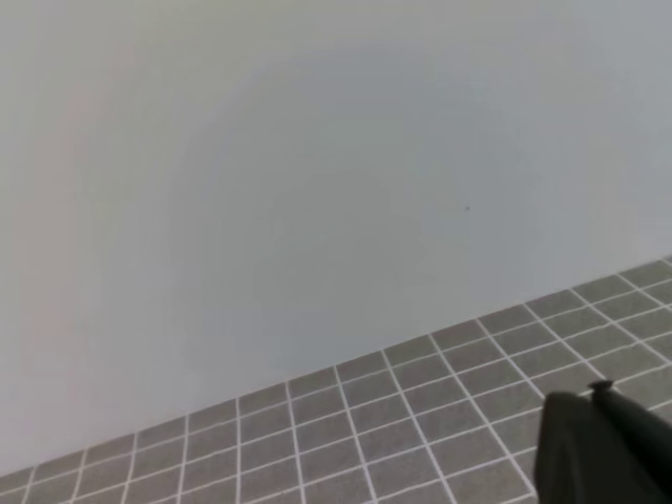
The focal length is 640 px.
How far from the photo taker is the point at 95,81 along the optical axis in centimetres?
48.1

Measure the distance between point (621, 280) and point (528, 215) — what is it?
0.13 m

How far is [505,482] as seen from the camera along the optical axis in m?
0.44

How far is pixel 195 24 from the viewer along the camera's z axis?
47.2 centimetres

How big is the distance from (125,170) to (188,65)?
9.9 cm

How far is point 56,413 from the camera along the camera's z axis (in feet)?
1.97

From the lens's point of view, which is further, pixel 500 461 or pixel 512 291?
pixel 512 291

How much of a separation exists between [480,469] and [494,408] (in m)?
0.06

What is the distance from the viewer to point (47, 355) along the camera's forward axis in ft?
1.91

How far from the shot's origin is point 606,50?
54.4 cm

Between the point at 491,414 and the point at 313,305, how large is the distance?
0.19m

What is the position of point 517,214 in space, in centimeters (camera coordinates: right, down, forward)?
(17.8, -5.2, 59.4)

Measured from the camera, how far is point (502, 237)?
0.60m

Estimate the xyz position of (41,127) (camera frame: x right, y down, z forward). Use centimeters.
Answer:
(-21.7, -11.0, 49.3)

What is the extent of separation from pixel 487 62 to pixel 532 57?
3.9 cm

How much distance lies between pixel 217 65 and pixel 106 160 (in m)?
0.12

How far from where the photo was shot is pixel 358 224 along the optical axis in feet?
1.87

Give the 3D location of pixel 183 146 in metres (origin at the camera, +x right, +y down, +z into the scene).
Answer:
(-0.114, -0.100, 0.514)

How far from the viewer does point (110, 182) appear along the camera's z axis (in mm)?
521
